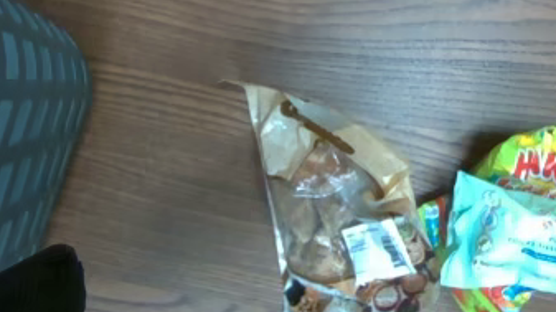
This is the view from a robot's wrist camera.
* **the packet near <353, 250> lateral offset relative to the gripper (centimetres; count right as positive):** -0.4
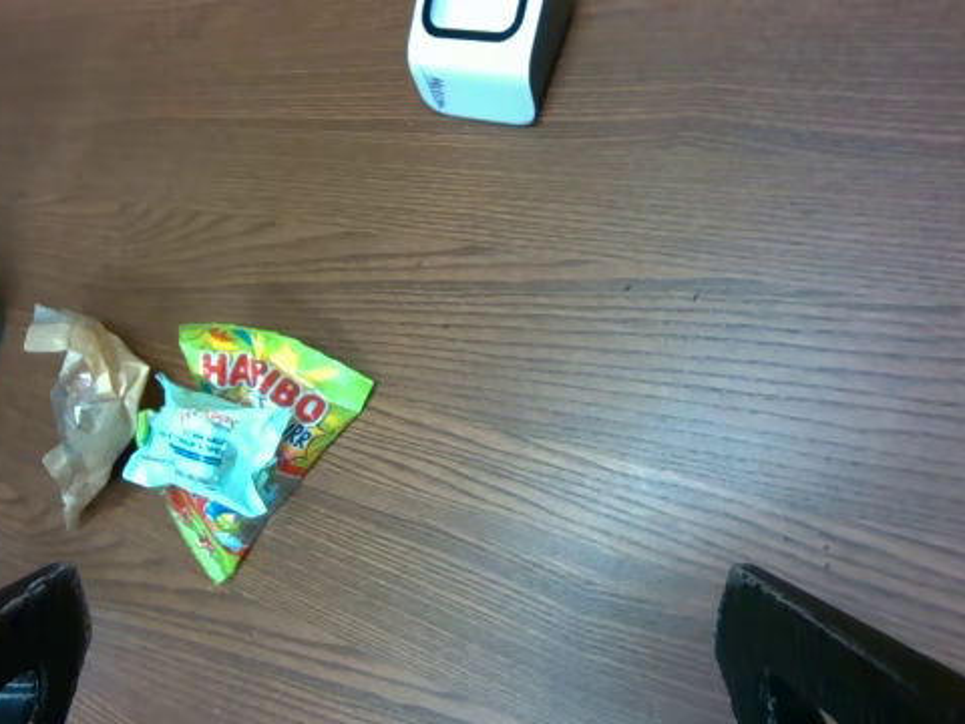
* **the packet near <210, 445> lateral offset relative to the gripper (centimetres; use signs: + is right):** -12.5
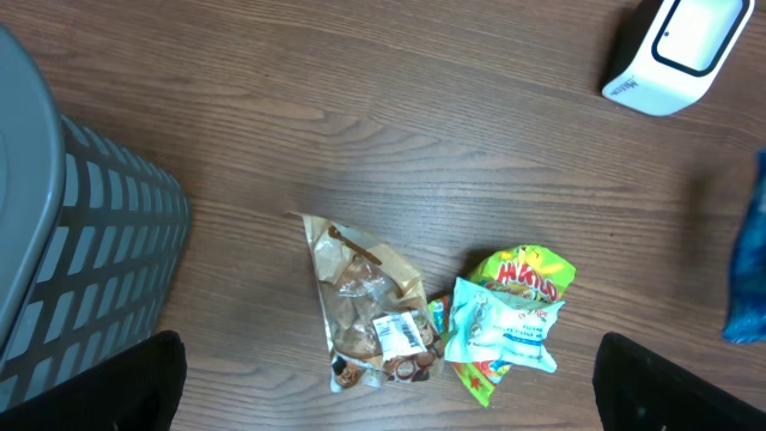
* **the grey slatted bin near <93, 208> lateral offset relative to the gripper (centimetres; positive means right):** -15.8
